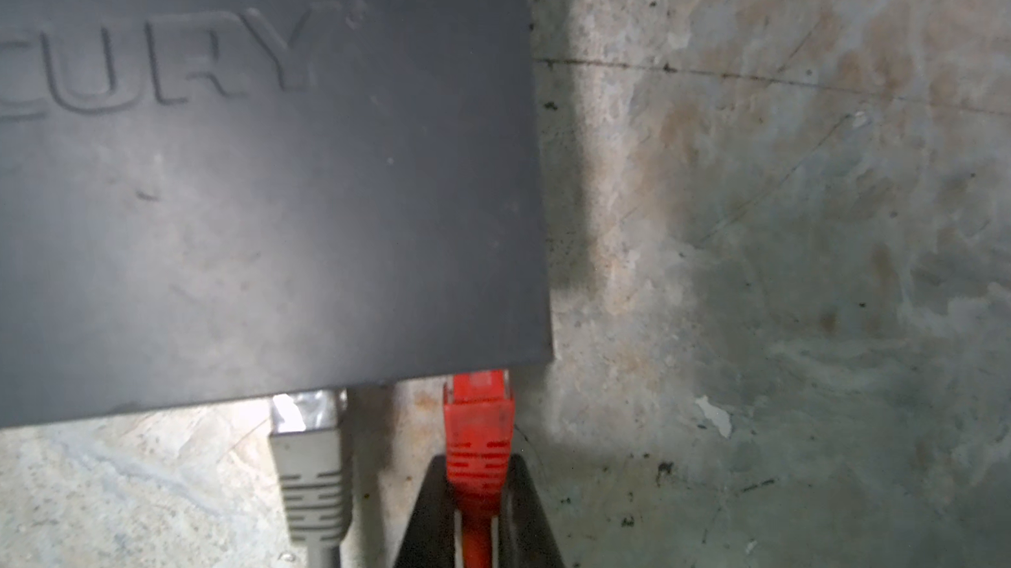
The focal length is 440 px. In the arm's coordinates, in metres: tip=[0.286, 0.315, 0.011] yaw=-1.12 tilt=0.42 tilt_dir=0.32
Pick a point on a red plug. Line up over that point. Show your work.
Red plug: pixel (479, 431)
Where the gripper would land: (469, 467)
Offset right in the image ≈ 0.001 m
Offset up in the image ≈ 0.015 m
Image right, in the arm's axes = (cos(yaw), sin(yaw)) = (cos(-1.12), sin(-1.12)) = (0.436, -0.900)
Image up, in the arm's axes = (-sin(yaw), cos(yaw)) = (0.900, 0.436)
Move = offset right × image right + offset up × image up = 0.001 × (0.436, -0.900) + 0.015 × (0.900, 0.436) = (0.014, 0.006) m
Target = tip + move = (0.286, 0.315) + (0.014, 0.006) = (0.300, 0.321) m
Distance to move = √(0.014² + 0.006²) = 0.015 m
Lined up already (within 0.02 m)? 0.015 < 0.02, so yes
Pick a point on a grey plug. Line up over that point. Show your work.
Grey plug: pixel (311, 471)
Where the gripper would land: (469, 467)
Offset right in the image ≈ -0.030 m
Offset up in the image ≈ 0.010 m
Image right, in the arm's axes = (cos(yaw), sin(yaw)) = (cos(-1.12), sin(-1.12)) = (0.436, -0.900)
Image up, in the arm's axes = (-sin(yaw), cos(yaw)) = (0.900, 0.436)
Move = offset right × image right + offset up × image up = -0.030 × (0.436, -0.900) + 0.010 × (0.900, 0.436) = (-0.004, 0.031) m
Target = tip + move = (0.286, 0.315) + (-0.004, 0.031) = (0.282, 0.346) m
Distance to move = √((-0.004)² + 0.031²) = 0.031 m
Lined up already (within 0.02 m)? 0.031 ≥ 0.02, so no
